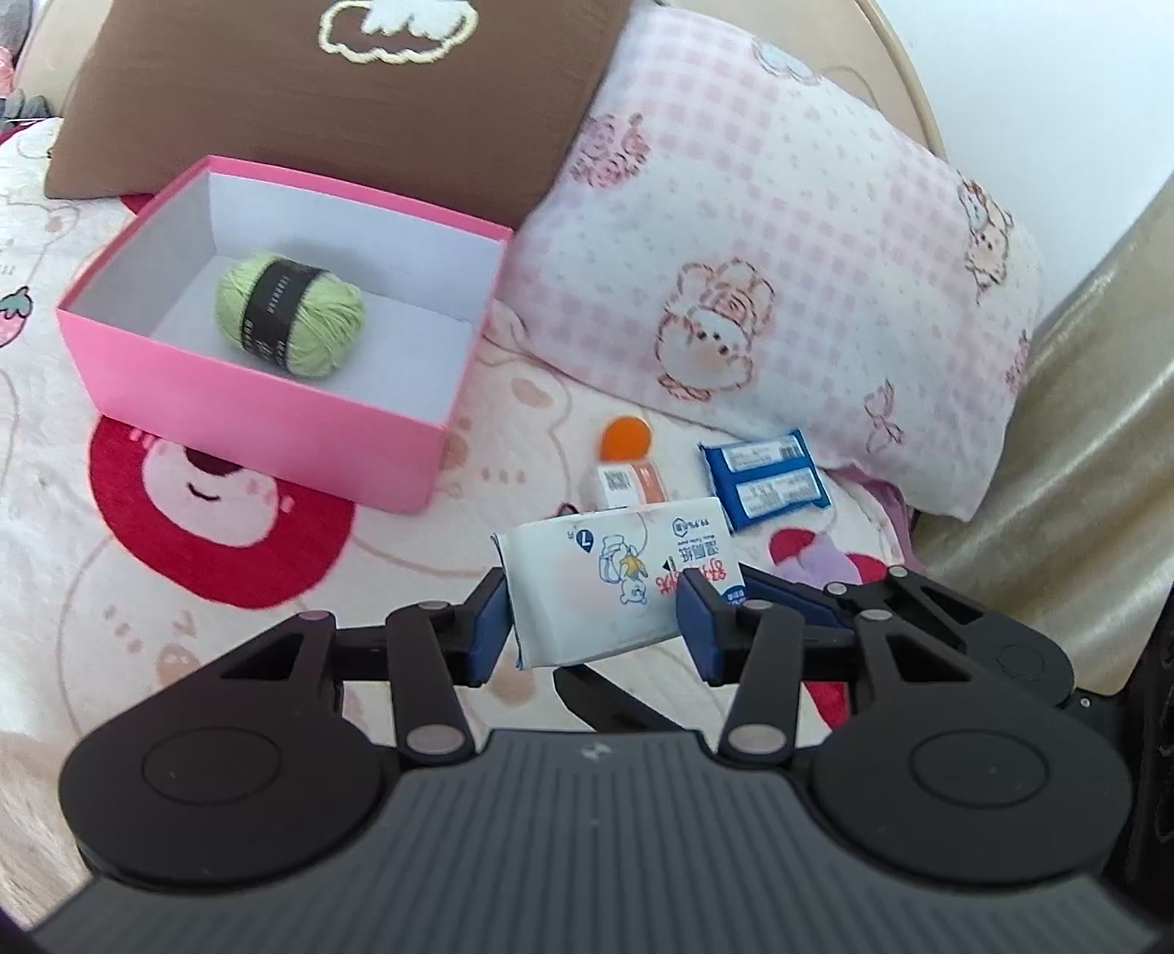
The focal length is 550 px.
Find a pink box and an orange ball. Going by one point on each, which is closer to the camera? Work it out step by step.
Pink box: at (360, 435), depth ≈ 28.4 cm
Orange ball: at (625, 439), depth ≈ 43.4 cm
Depths: 28.4 < 43.4
Closer to the camera: pink box
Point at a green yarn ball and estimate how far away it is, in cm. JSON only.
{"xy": [328, 323], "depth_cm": 35.3}
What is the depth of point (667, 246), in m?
0.45
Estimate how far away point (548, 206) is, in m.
0.47
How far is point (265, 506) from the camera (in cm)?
31.7
